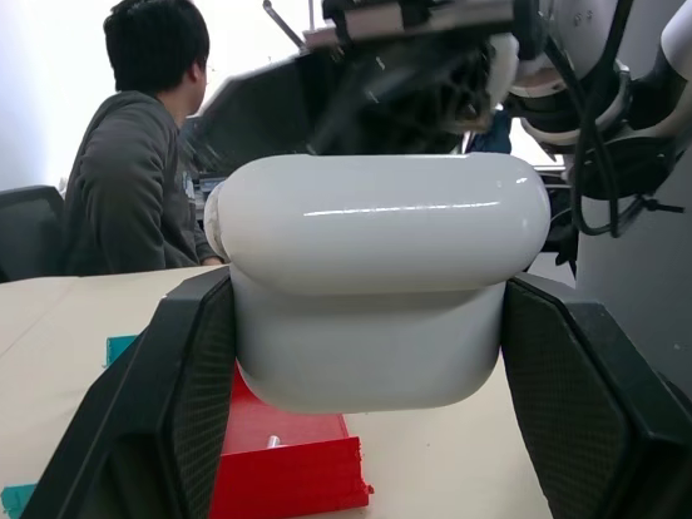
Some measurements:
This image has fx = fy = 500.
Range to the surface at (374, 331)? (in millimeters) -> Approximately 88 millimeters
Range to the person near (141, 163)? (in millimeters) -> Approximately 838 millimeters
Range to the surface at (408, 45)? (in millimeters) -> Approximately 146 millimeters
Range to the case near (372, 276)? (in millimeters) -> Approximately 79 millimeters
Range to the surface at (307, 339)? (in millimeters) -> Approximately 87 millimeters
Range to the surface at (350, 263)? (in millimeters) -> Approximately 77 millimeters
